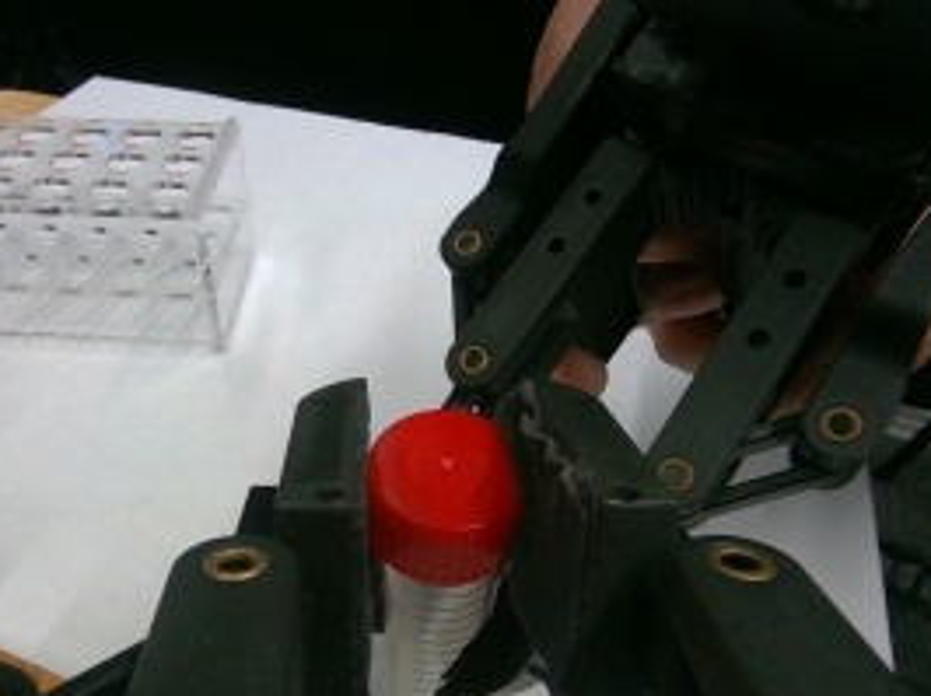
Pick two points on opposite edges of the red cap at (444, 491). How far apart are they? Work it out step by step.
Real span ≈ 2.0 cm
Endpoints: (444, 410), (444, 585)
Span in the image = 585 - 410 = 175 px
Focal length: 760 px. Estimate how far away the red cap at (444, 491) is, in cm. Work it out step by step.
Distance from the camera = focal length · real span / span in the image = 760 · 2.0 / 175 = 8.7 cm
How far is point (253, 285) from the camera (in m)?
0.377
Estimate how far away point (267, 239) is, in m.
0.407
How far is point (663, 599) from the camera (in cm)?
7.1
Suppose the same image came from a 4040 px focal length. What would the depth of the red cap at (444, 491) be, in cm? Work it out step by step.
Distance from the camera = focal length · real span / span in the image = 4040 · 2.0 / 175 = 46.2 cm
